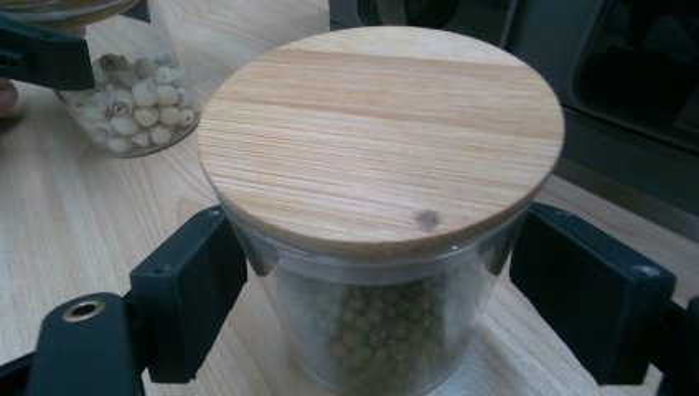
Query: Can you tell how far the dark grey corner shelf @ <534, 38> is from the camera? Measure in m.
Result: 0.165 m
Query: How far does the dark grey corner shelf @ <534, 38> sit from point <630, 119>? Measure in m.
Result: 0.054 m
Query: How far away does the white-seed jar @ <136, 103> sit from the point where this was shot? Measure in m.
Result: 0.198 m
